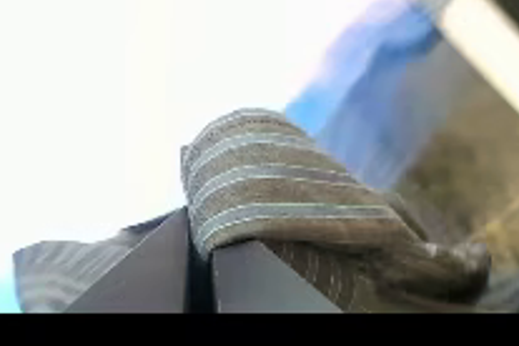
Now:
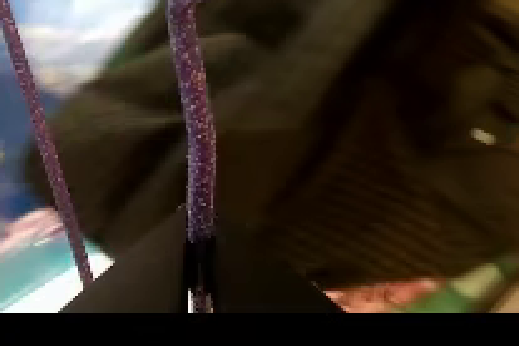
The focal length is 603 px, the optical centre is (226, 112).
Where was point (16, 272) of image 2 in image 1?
out of view
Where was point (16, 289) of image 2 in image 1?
out of view
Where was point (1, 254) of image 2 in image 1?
out of view
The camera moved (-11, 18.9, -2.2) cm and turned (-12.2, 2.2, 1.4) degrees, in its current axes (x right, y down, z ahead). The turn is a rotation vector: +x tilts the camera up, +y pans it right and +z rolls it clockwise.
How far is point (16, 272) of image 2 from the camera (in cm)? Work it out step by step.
In image 1: out of view, so can't triangulate
Depth ≈ 43.8 cm
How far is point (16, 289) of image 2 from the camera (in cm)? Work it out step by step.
In image 1: out of view, so can't triangulate
Depth ≈ 43.2 cm
